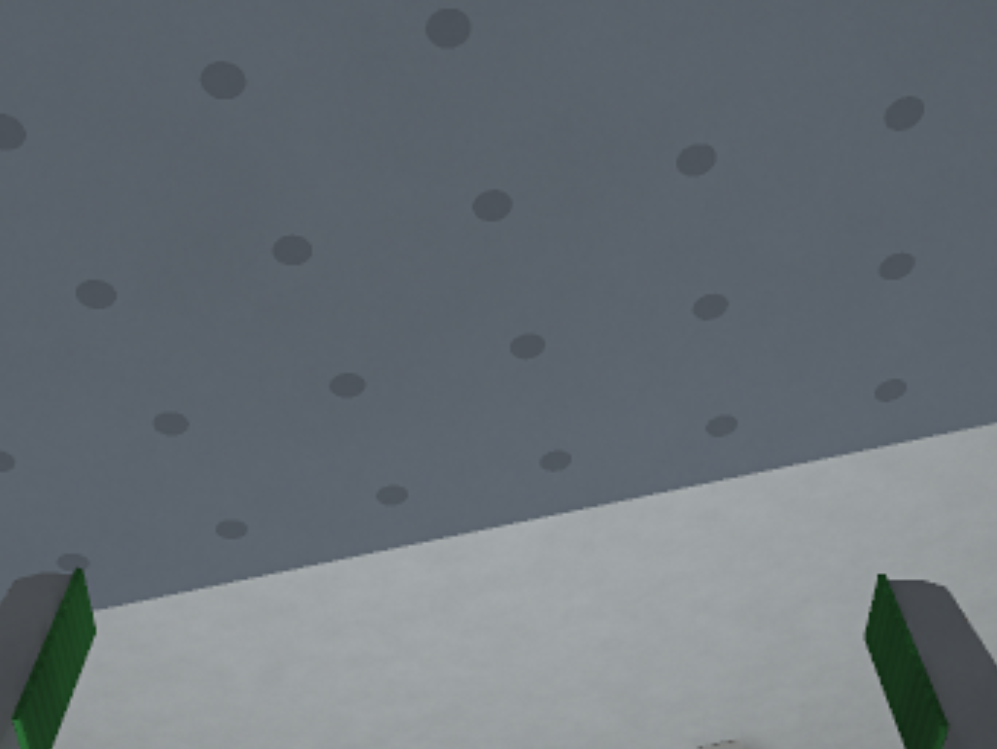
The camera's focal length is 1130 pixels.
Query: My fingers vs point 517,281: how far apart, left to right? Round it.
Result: right by 1 cm
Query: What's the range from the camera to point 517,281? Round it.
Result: 30 cm
